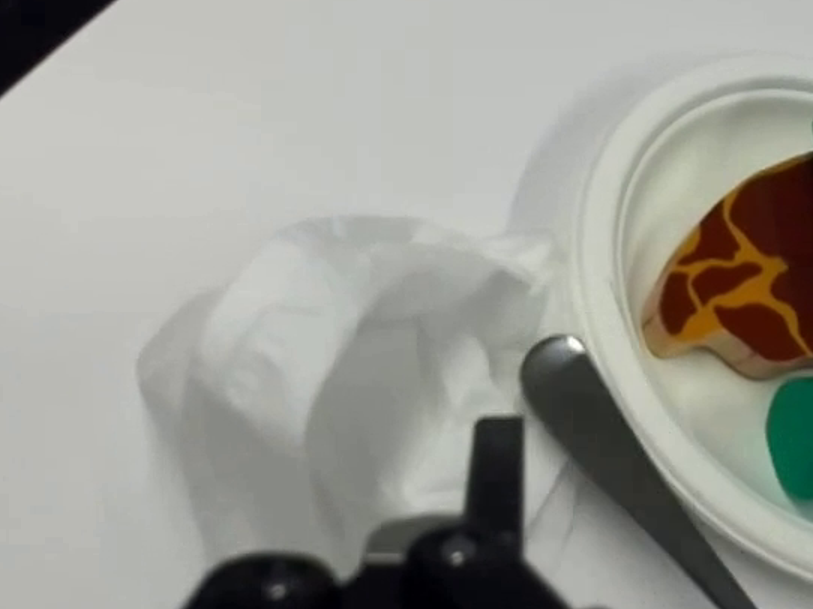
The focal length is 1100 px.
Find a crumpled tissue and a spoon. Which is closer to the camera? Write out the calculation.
Crumpled tissue: at (344, 380), depth ≈ 17.5 cm
Spoon: at (638, 477), depth ≈ 24.7 cm
Depths: 17.5 < 24.7
Closer: crumpled tissue
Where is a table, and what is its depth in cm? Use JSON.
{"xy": [59, 303], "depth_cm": 23.0}
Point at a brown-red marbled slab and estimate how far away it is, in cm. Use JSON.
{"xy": [749, 275], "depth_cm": 27.4}
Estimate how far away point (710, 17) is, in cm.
33.0
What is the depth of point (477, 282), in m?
0.22
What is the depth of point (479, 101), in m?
0.29
